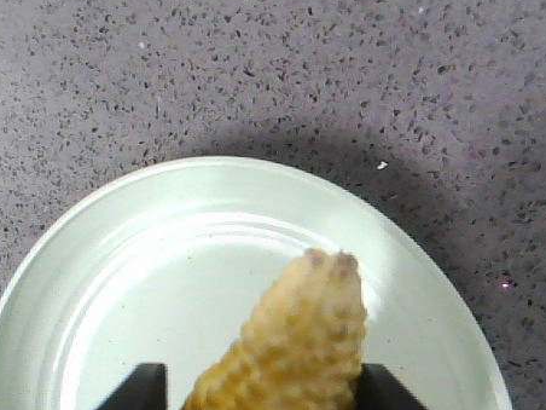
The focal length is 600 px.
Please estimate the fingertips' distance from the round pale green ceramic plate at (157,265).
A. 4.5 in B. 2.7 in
A
